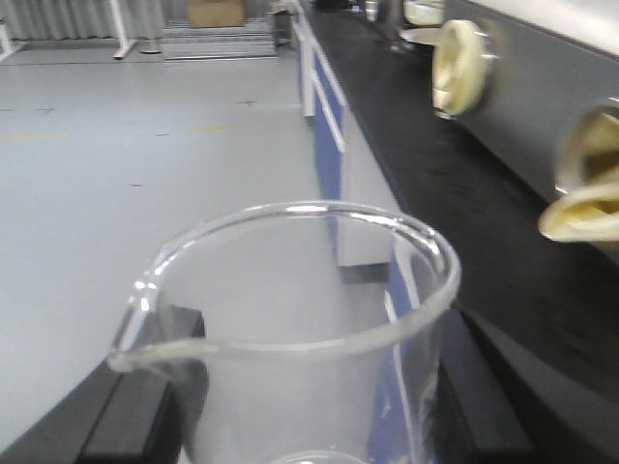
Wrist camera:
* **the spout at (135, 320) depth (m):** 0.1
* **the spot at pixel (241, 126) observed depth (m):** 2.9
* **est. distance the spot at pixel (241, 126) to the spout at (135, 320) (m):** 2.9
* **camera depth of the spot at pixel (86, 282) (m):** 1.7
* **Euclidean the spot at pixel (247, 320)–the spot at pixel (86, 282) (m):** 1.8
